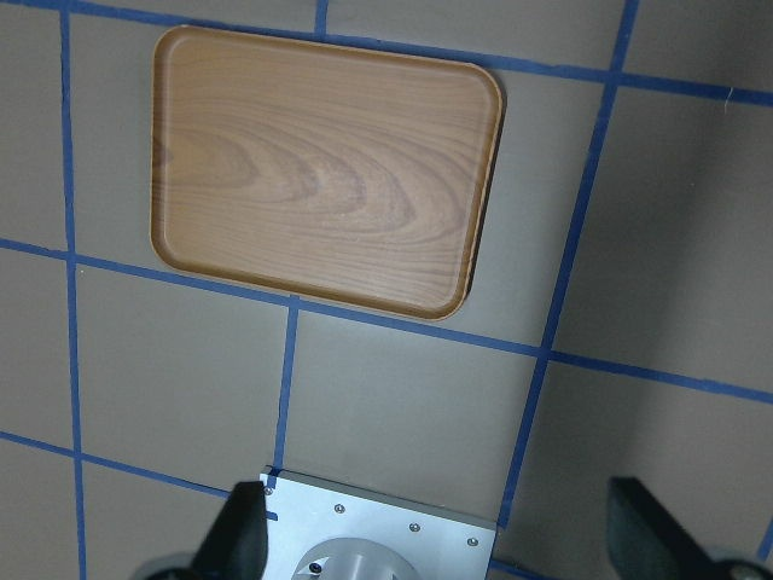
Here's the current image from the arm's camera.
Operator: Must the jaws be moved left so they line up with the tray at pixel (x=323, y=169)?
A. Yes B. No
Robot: A
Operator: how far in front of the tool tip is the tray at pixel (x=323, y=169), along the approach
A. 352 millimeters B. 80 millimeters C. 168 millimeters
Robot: A
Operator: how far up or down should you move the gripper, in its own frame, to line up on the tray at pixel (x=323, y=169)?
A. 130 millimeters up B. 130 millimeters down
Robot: A
